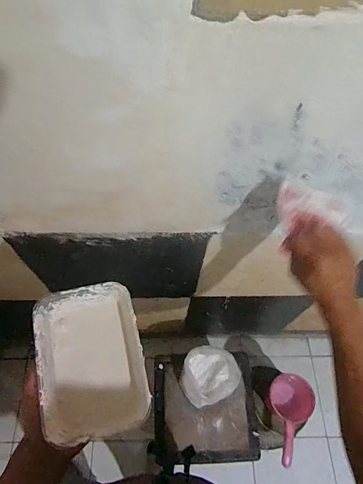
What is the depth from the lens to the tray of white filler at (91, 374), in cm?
41.4
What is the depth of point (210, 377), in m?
0.948
